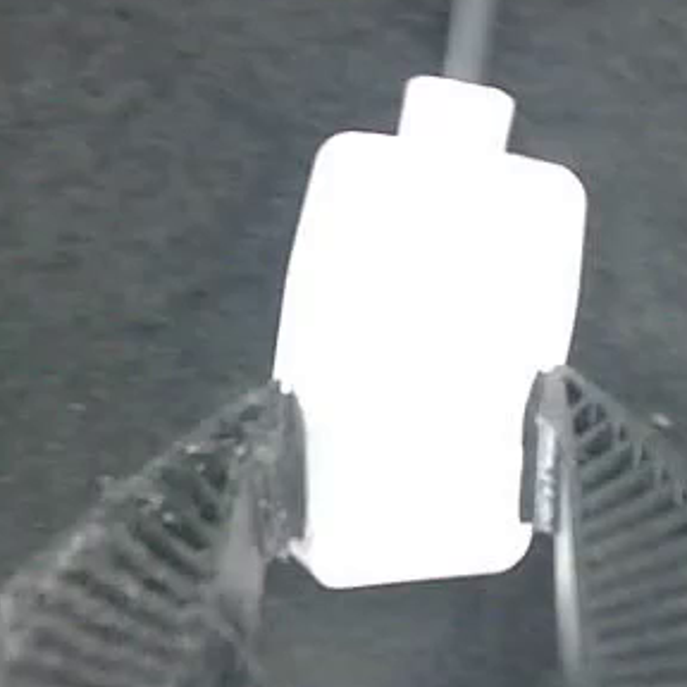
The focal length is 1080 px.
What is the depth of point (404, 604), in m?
0.146
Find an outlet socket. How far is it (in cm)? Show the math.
Location: (432, 316)
Edge pixels: (378, 584), (469, 84)
Span in pixels = √((469 - 378)² + (584 - 84)²) = 508 px
True span ≈ 6.0 cm
Distance from the camera = focal length · true span / span in pixels = 1080 · 6.0 / 508 = 12.8 cm
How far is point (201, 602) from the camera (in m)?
0.094
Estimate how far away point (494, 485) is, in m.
0.129
